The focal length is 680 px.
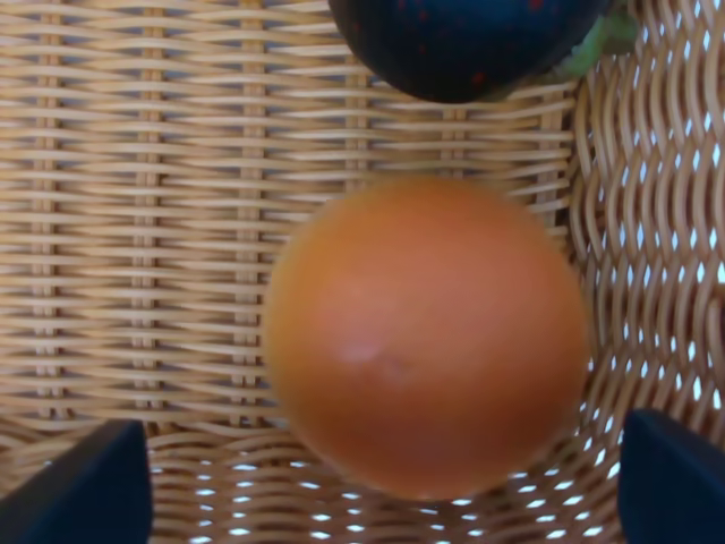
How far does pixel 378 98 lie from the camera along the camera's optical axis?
168mm

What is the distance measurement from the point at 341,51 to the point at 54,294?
3.65 inches

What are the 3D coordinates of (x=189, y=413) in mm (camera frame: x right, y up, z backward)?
(-43, -34, -172)

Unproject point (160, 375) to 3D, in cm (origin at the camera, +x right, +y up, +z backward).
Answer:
(-5.0, -2.5, -17.1)

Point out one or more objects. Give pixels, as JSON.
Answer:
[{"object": "peach", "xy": [425, 333]}, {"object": "mangosteen", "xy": [465, 39]}]

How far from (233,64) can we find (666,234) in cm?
10.8

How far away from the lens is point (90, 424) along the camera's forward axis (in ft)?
0.56

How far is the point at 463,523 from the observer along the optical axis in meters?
0.15

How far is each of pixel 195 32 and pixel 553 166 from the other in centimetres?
9.3

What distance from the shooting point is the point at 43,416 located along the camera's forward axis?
0.17 meters

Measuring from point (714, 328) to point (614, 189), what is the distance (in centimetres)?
3.9

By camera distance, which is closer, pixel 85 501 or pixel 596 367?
pixel 85 501

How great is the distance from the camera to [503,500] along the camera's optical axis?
0.16 metres

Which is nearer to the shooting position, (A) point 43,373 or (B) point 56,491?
(B) point 56,491

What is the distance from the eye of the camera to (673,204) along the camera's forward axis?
15.2cm

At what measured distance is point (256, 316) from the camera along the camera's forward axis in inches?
6.78

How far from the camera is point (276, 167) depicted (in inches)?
6.65

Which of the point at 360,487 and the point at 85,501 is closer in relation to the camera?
the point at 85,501
